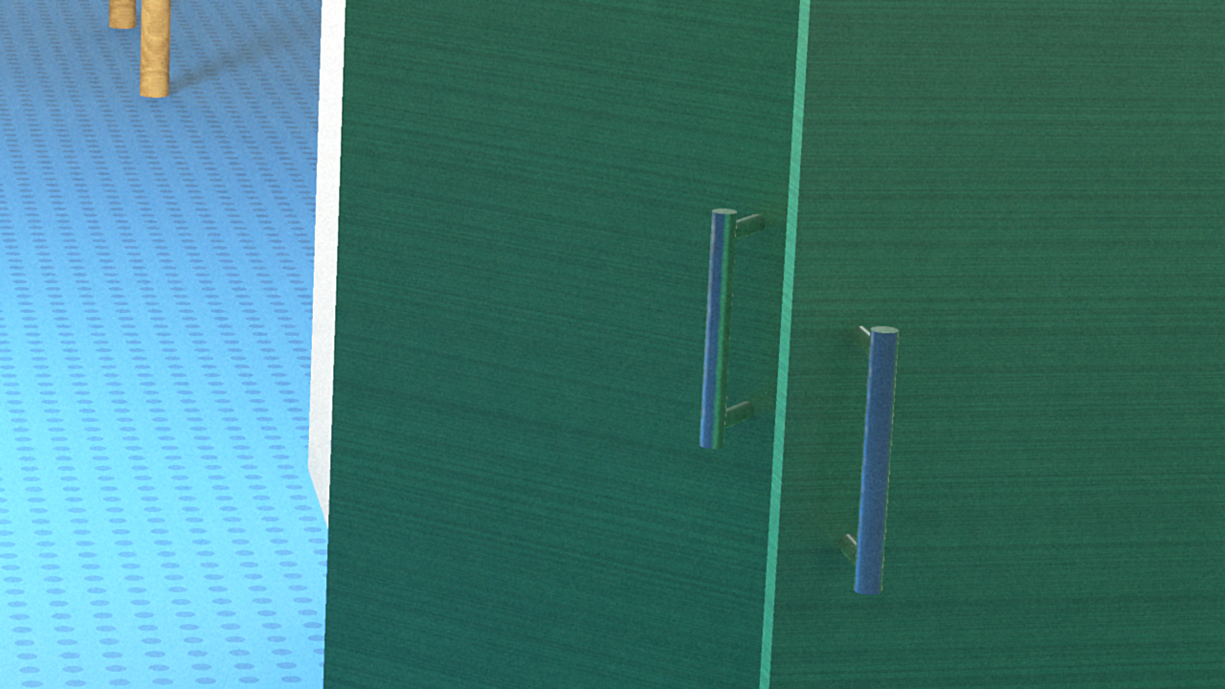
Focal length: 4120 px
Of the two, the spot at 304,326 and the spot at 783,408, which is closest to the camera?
The spot at 783,408.

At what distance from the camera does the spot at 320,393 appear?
8.7 feet.

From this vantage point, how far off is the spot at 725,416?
5.9 feet.

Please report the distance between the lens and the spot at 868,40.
5.2 feet.

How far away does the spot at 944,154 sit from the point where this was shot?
5.3 feet.

